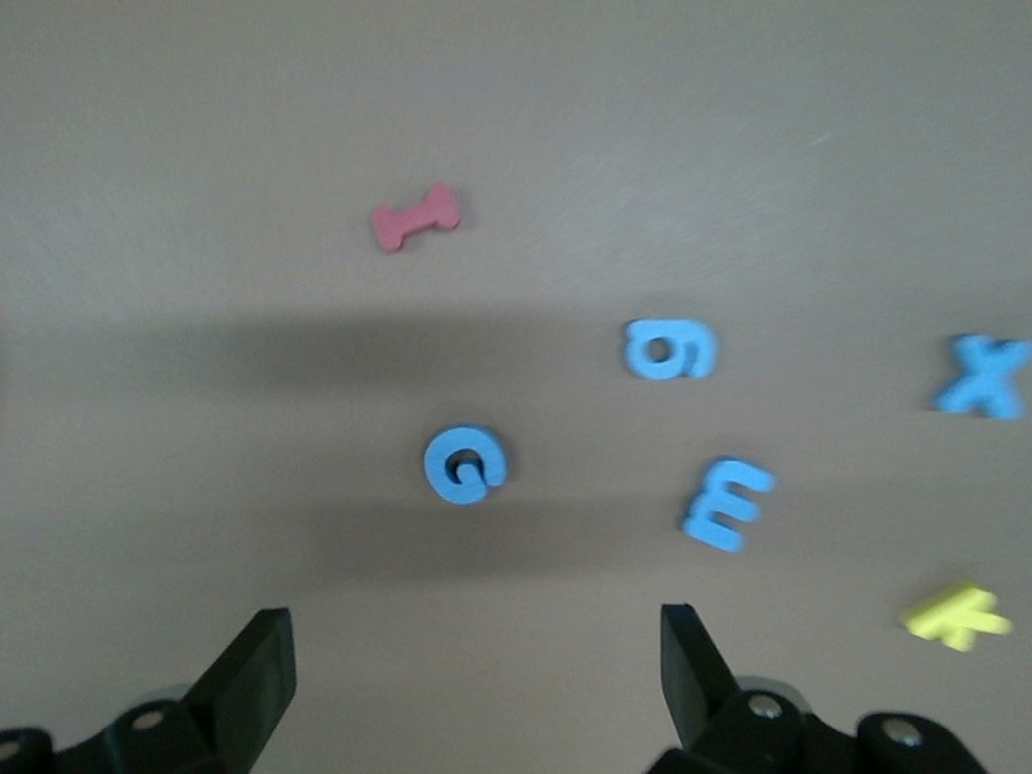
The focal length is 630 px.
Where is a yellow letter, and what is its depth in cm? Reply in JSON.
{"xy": [955, 613], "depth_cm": 25.6}
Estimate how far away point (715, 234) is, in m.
0.239
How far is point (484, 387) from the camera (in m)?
0.249
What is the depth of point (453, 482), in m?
0.252
